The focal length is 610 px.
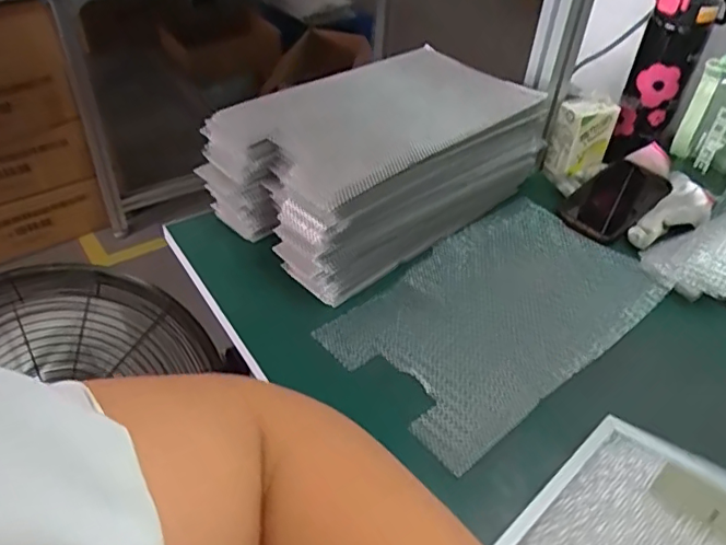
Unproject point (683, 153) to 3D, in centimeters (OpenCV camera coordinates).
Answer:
(41.7, -15.4, 79.4)

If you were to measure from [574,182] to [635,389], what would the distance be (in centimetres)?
32.8

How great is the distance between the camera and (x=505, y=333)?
59.2cm

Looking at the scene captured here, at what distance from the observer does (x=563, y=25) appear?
712 mm

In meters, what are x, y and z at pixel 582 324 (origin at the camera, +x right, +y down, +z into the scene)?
(0.213, 0.051, 0.594)

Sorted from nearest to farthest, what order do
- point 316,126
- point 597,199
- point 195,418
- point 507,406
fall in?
point 195,418, point 507,406, point 316,126, point 597,199

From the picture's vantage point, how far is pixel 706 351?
60.3 centimetres

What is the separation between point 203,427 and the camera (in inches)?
10.29

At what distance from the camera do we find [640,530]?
0.454 meters

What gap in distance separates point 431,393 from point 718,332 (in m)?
0.314

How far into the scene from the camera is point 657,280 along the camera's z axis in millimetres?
632

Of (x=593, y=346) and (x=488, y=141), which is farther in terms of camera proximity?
(x=488, y=141)

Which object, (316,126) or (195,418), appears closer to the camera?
(195,418)

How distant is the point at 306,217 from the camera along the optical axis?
23.10 inches

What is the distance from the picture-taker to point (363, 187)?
0.577 m

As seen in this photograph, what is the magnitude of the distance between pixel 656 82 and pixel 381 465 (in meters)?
0.712

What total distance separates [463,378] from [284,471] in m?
0.325

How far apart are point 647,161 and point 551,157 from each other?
138mm

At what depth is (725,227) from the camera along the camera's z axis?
69.1cm

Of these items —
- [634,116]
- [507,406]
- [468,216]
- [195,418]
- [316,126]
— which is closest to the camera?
[195,418]

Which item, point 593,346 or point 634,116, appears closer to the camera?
point 593,346

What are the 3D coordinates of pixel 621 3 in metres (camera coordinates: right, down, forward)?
(0.395, -0.410, 0.932)

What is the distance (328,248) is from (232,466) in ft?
1.144
